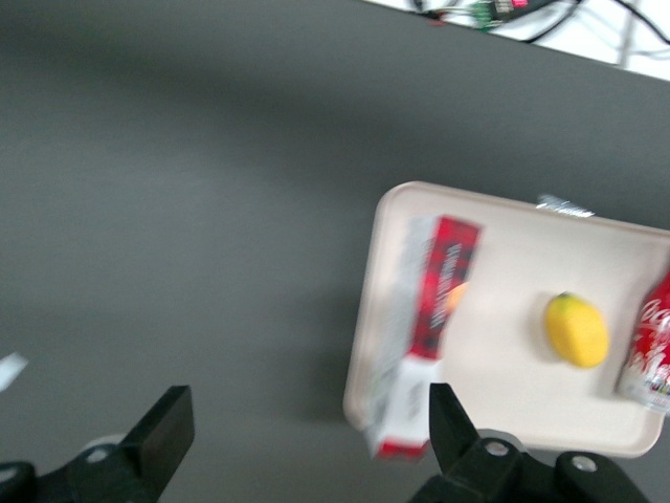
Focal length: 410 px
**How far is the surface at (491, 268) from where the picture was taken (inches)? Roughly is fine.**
17 in

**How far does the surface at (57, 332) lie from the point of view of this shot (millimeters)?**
396 mm

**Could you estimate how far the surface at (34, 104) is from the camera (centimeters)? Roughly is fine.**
38 cm

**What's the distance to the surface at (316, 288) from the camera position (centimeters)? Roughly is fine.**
42 cm

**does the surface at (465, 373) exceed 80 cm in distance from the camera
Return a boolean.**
false

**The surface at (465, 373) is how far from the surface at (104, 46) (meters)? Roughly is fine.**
0.49 m

